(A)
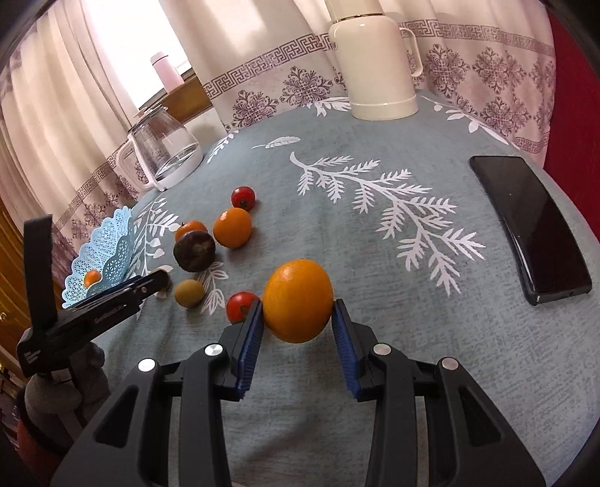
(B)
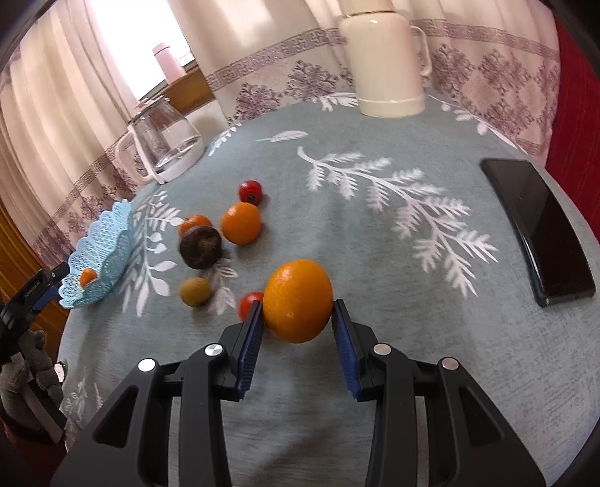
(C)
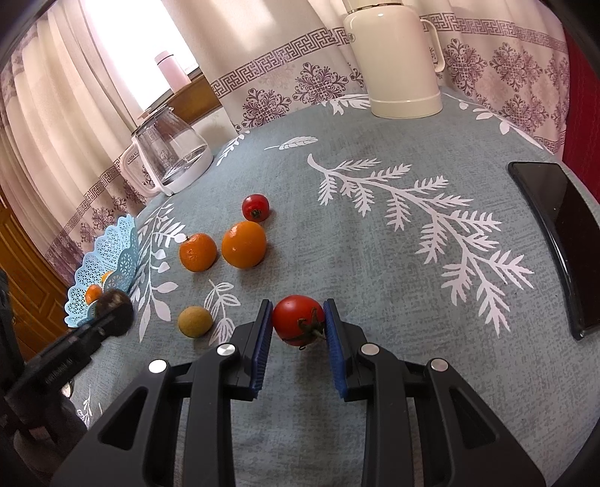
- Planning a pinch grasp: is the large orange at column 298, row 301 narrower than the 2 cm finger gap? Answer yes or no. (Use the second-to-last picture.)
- no
